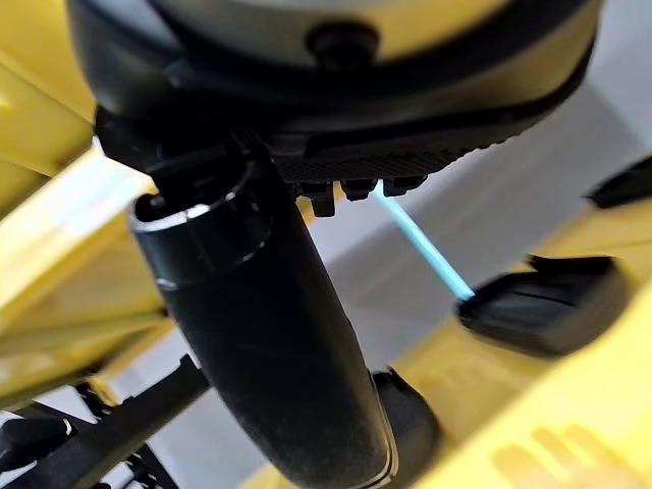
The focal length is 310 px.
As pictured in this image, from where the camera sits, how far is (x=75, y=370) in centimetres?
61.7

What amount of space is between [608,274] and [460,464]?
0.250 m

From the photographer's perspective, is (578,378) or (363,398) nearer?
(363,398)

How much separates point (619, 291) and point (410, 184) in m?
0.358

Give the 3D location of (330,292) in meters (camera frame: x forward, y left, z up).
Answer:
(0.074, -0.001, -0.009)

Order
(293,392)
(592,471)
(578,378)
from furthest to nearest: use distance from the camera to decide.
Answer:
(578,378)
(592,471)
(293,392)

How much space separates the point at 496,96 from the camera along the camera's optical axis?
2.03 inches

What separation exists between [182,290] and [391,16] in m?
0.057

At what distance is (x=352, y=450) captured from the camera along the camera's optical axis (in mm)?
85

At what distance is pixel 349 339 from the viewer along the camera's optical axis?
0.255ft

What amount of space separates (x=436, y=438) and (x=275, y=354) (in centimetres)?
35.3

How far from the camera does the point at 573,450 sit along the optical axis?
233mm

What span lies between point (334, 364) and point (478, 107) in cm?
6.0

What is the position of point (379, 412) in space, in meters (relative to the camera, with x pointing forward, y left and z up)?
(0.092, -0.016, -0.047)

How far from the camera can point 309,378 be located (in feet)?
0.232

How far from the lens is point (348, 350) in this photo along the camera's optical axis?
0.076 meters

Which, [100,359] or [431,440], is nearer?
[431,440]

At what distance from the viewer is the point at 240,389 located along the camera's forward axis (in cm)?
6.9

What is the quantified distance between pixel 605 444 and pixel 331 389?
27.3 centimetres

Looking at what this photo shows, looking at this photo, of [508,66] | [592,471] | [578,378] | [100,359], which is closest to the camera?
[508,66]

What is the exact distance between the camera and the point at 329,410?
0.248 ft

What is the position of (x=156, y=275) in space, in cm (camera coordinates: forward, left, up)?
(6.1, 3.3, -0.4)
